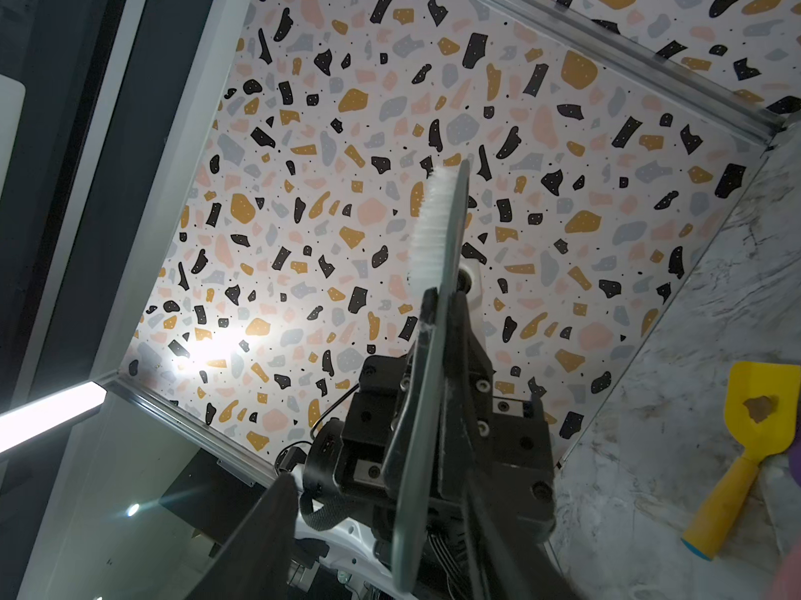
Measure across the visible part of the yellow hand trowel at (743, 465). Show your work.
True size ~ 18.6 cm
Opposite edges: (720, 547), (773, 364)
Apparent size = sqrt((773 - 720)**2 + (547 - 364)**2) = 191 px
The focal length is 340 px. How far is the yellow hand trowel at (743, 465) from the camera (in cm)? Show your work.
Distance = focal length * true size / apparent size = 340 * 18.6 / 191 = 33.1 cm
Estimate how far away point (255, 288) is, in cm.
76.7
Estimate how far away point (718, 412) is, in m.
0.406
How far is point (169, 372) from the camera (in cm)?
82.4
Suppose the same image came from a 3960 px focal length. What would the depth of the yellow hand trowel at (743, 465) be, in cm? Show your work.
Distance = focal length * true size / apparent size = 3960 * 18.6 / 191 = 385.6 cm
